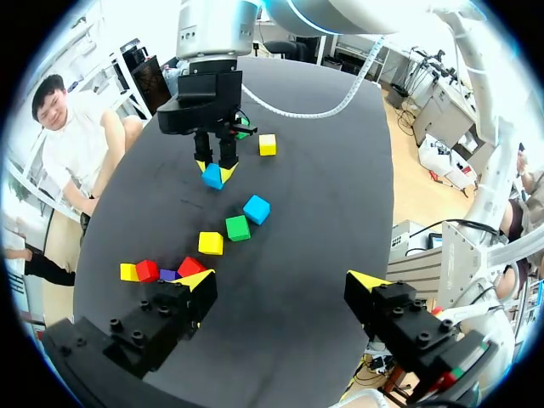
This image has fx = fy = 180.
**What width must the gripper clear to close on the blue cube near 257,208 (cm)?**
Best guess: 3.6 cm.

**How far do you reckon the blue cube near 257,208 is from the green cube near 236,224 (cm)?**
My estimate is 4.0 cm.

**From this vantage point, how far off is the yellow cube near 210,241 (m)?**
Maybe 0.245 m.

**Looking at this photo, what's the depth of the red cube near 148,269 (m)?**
0.220 m.

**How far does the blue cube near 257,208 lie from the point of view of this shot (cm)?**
The camera is 26.7 cm from the blue cube near 257,208.

